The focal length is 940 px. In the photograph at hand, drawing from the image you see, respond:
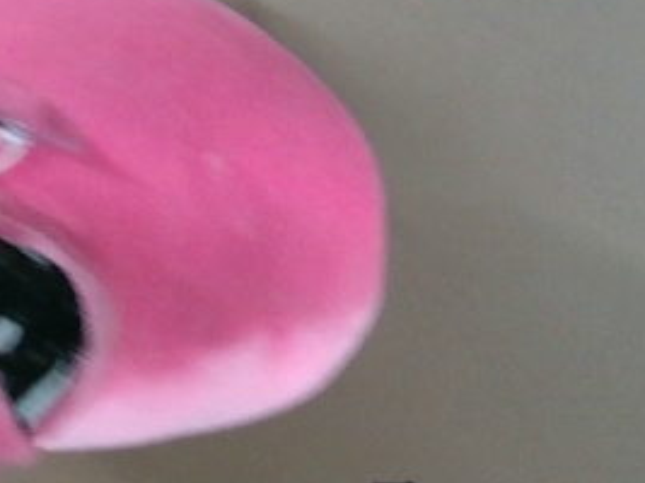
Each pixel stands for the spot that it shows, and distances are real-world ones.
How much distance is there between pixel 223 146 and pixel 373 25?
357 mm

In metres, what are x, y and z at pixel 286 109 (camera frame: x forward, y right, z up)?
(0.248, -0.010, 0.035)

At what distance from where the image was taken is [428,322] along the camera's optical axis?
0.591 m

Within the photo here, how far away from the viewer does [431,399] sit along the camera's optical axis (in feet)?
1.965

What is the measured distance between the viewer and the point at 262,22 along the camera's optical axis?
58.3 cm

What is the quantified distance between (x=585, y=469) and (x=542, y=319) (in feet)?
0.294

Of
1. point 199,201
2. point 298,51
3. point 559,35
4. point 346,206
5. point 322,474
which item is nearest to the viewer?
point 199,201

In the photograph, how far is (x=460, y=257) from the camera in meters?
0.579

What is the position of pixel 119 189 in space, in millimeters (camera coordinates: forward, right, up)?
(213, -47, 12)

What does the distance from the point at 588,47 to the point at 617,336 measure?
6.42 inches

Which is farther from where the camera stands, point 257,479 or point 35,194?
point 257,479

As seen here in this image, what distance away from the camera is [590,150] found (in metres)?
0.550

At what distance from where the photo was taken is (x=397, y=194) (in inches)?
22.89

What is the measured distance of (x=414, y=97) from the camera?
569mm

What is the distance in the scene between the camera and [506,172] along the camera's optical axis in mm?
563

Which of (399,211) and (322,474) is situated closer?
(399,211)

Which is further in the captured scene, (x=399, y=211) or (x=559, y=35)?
(x=399, y=211)

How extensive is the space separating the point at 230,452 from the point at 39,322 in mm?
473

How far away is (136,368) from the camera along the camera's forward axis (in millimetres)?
212

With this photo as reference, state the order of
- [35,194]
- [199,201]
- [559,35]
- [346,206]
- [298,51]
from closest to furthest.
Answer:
[35,194] → [199,201] → [346,206] → [559,35] → [298,51]

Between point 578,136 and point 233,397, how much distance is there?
0.363m

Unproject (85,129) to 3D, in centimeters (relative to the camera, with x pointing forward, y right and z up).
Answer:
(21.2, -5.5, 2.6)

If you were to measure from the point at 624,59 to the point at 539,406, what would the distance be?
20.5 centimetres
